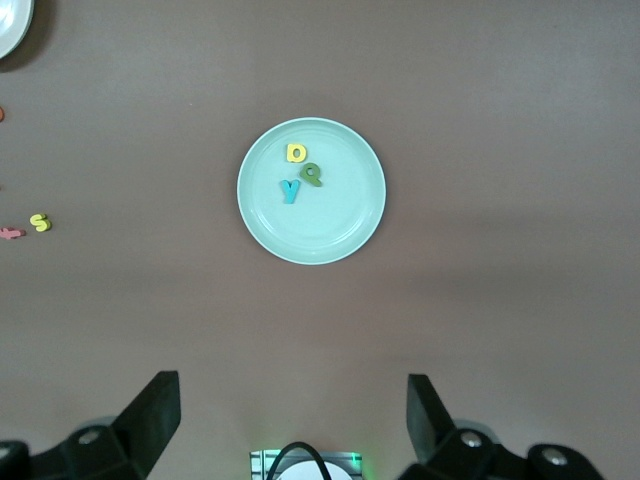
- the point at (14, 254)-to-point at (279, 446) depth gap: 9.5 cm.
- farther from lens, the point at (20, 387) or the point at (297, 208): The point at (20, 387).
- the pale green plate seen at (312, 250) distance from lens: 55.7 cm.
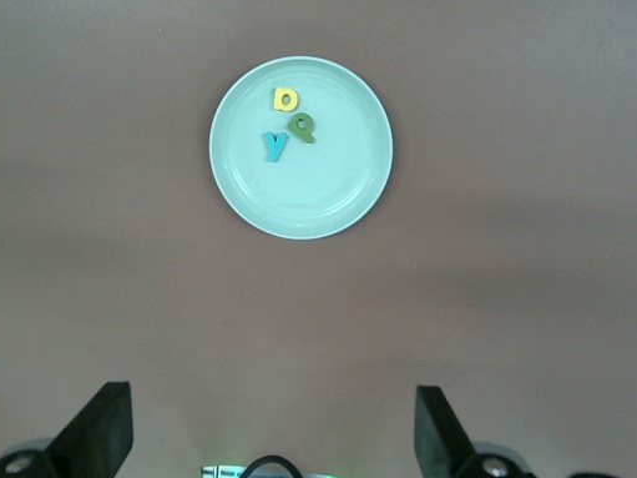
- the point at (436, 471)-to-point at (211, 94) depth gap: 39.9 cm.
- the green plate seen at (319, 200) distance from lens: 55.9 cm.
